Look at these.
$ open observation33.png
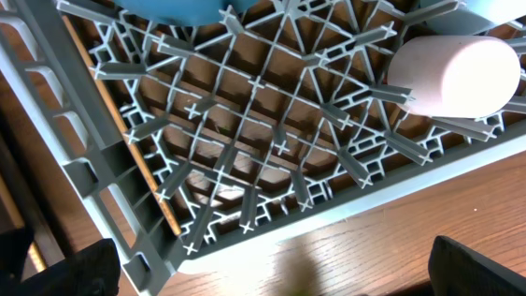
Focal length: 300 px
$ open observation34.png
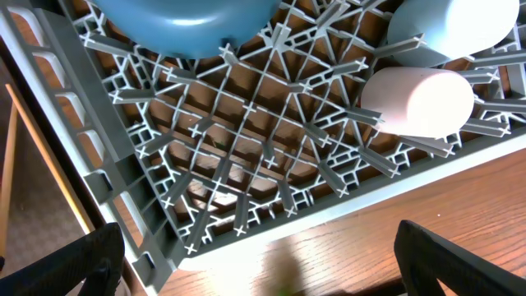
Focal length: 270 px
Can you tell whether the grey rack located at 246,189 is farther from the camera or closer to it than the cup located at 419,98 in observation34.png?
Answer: Farther
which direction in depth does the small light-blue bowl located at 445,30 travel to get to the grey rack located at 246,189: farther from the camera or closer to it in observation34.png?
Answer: Farther
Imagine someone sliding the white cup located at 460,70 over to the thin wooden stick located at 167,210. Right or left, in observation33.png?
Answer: Left
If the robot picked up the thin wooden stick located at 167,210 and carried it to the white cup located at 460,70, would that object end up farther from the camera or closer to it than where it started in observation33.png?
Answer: Closer
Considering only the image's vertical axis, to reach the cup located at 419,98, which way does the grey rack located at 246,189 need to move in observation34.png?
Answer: Up
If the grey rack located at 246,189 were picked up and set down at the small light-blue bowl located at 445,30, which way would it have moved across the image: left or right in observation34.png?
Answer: Right
